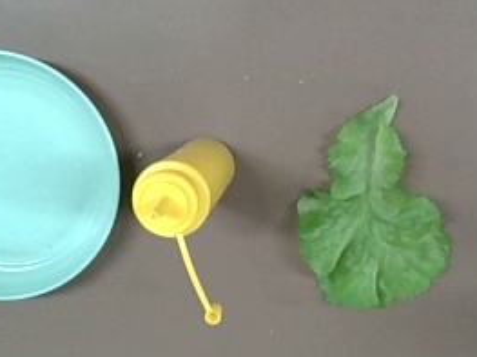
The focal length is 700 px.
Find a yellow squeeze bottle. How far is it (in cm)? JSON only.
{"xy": [180, 187], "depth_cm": 41.4}
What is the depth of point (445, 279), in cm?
57.3
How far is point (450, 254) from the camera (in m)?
0.568
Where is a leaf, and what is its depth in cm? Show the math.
Location: (374, 240)
Edges: (336, 140), (397, 300)
Apparent size = √((397 - 336)² + (300 - 140)²) = 171 px
Physical size ≈ 13.9 cm
Distance = focal length · physical size / apparent size = 700 · 13.9 / 171 = 56.9 cm
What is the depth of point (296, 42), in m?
0.548
